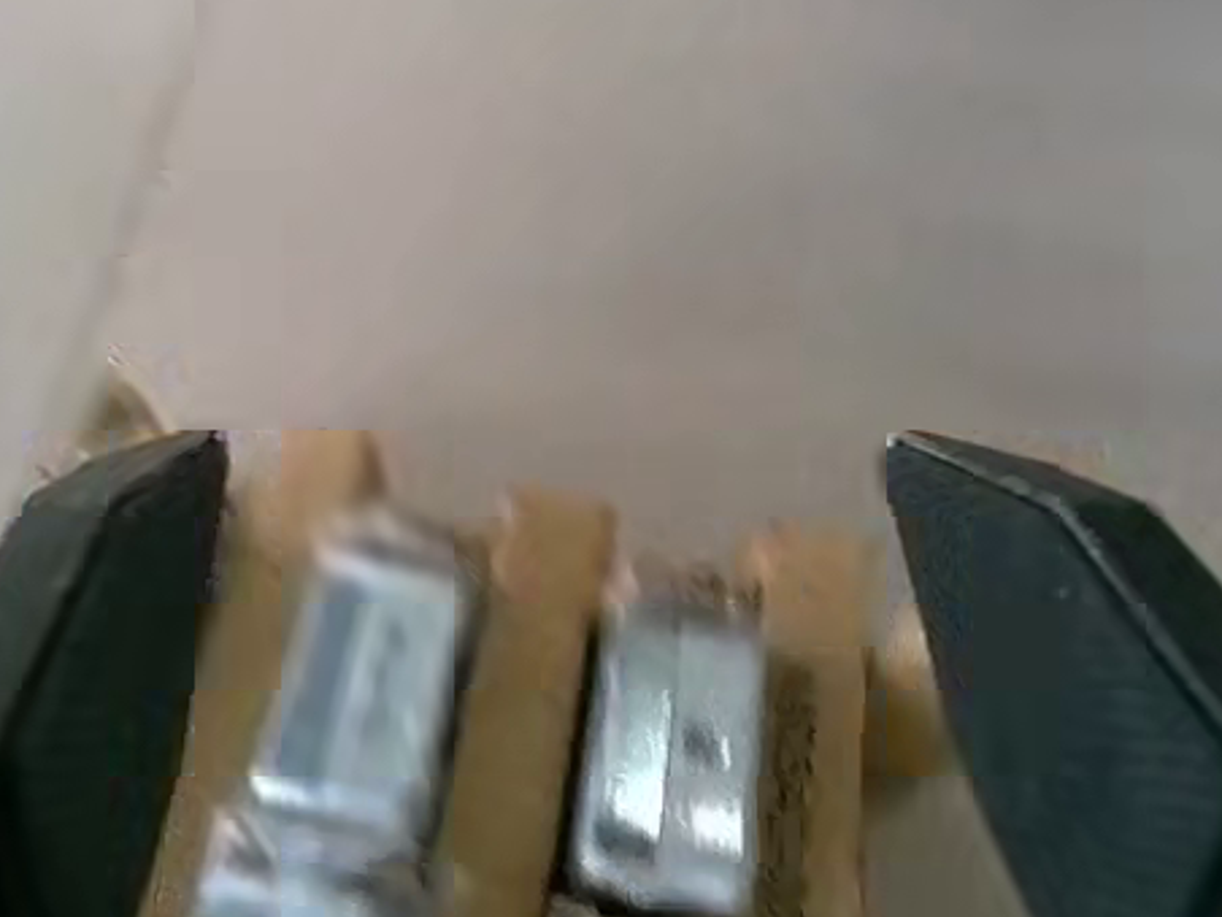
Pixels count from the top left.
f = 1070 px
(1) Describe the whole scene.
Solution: Two dark gripper fingers reach in from the left and right over a plain, pale greyish surface. Between them, at the bottom of the view, are shiny silver objects sitting in slots between tan, cardboard-like strips. The picture is blurry, and most of the upper part is empty.
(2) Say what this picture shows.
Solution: A blurry close-up of two dark gripper fingers on either side of shiny silver objects held between tan dividers, with a pale surface beyond.
(3) Compared to 1 centimeter, is the object located at (360, 658) wider? Return a boolean.
Solution: True
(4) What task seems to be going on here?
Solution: The open gripper seems to be picking up or placing shiny silver items in a slotted tan holder.
(5) Sanity check: how long is the object located at (360, 658) really? (Unit: centimeters) Use a full sentence.
Solution: The longest measurement of the object located at (360, 658) is around 4.6 centimeters.
(6) Compute the depth of the object located at (506, 820) in camera coordinates. (Unit: centimeters) Use a full sentence.
Solution: The object located at (506, 820) has a depth from the camera of 15.3 centimeters.
